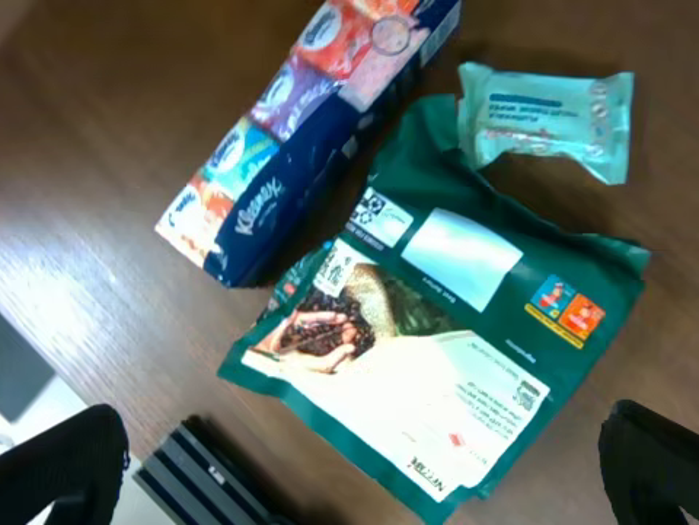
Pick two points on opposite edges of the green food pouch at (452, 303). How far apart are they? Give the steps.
Actual span ≈ 20.8 cm
Endpoints: (341, 453), (524, 208)
Apparent span = √((524 − 341)² + (453 − 208)²) = 306 px
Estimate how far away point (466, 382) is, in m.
0.283
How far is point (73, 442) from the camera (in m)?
0.078
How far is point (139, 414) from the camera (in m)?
0.387
